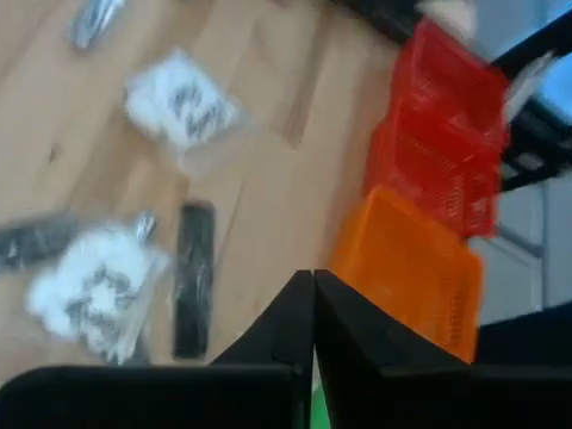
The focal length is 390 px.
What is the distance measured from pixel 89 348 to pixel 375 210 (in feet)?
0.866

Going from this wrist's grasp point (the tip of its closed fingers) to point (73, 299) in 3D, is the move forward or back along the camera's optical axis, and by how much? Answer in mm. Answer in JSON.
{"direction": "forward", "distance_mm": 139}

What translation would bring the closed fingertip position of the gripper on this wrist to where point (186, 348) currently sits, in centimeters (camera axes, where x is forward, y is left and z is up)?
(18.5, 8.6, -8.3)

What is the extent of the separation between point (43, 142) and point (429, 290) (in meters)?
0.386

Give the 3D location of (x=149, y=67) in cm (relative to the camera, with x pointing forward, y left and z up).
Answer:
(34.2, 12.1, 13.1)

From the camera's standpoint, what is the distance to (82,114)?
0.305 metres

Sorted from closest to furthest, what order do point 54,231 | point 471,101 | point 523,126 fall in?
point 54,231
point 471,101
point 523,126

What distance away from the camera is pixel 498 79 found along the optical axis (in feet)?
1.627

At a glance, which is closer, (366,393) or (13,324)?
(366,393)

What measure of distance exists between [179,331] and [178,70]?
21.5 cm

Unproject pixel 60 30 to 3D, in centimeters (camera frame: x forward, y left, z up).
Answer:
(31.3, 18.5, 15.1)

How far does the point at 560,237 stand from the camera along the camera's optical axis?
6.813 feet

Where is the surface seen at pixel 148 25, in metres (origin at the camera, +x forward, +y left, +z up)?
(0.352, 0.126, 0.173)

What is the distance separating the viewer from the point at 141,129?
0.324 meters

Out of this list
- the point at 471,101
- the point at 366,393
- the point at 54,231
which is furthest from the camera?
the point at 471,101

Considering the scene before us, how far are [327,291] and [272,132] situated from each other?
0.313 m

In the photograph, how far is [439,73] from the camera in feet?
1.570

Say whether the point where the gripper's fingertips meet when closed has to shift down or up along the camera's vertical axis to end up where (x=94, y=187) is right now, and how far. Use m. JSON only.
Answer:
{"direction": "up", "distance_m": 0.041}

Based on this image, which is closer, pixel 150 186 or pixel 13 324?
pixel 13 324

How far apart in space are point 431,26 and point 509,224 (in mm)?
1732

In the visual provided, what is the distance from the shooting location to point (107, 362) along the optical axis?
262mm

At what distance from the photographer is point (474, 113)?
49.2 cm

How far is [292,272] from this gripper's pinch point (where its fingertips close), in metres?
0.249

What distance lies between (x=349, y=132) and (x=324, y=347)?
373mm

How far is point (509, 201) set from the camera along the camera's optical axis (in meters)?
1.947

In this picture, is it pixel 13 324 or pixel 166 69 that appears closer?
pixel 13 324

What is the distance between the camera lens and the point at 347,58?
1.516 ft
